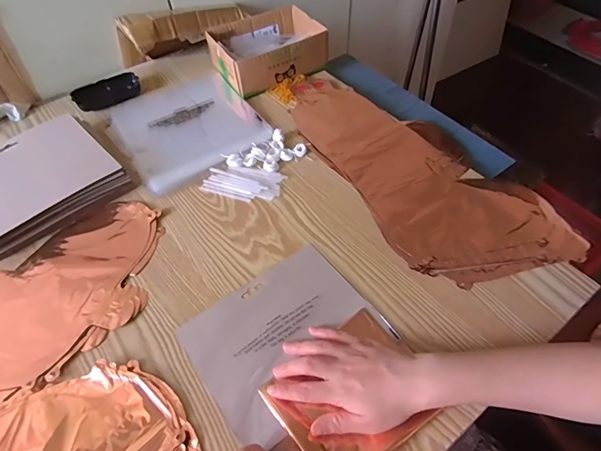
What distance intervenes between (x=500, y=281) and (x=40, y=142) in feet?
2.222

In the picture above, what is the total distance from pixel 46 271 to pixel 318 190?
0.367 m

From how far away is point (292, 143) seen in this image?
0.653m

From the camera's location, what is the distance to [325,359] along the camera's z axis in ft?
1.330

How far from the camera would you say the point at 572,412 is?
1.201ft

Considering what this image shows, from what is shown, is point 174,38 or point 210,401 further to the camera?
point 174,38

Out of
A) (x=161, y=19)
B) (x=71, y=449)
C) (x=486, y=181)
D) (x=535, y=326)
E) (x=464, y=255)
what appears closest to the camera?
(x=71, y=449)

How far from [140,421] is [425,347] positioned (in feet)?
0.988

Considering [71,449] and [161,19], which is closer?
[71,449]

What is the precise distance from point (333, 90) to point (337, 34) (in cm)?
53.6

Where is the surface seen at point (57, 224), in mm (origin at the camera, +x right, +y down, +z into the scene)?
(-327, -2, 554)

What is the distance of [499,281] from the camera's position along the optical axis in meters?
0.487

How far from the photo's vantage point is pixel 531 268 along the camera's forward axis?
49.6 centimetres

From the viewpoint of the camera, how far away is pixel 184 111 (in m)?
0.689

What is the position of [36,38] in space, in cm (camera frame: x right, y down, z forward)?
(-56.8, -40.2, 88.5)

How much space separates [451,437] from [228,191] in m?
0.403

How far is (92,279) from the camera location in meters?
0.505

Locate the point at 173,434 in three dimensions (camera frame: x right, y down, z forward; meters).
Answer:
(-0.122, 0.200, 0.392)

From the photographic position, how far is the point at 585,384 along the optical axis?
0.355 metres

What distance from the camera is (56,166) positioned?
24.35 inches

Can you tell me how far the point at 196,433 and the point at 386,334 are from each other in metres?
0.218

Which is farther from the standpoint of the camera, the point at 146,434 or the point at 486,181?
the point at 486,181

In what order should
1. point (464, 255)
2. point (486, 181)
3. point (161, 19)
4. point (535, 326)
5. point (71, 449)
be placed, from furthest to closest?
point (161, 19) → point (486, 181) → point (464, 255) → point (535, 326) → point (71, 449)
